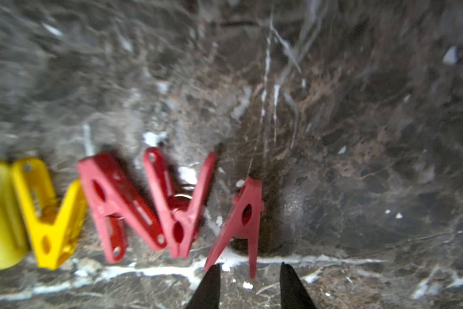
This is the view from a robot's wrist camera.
Prompt: If I crop a thin strip at a time from the left side, which of the yellow clothespin at (54,226) or the red clothespin at (241,222) stays in the picture longer?
Response: the red clothespin

Prompt: Looking from the camera, where would a wedge on the yellow clothespin at (54,226) stop it from drifting sideways into the red clothespin at (241,222), left or right?
Response: right

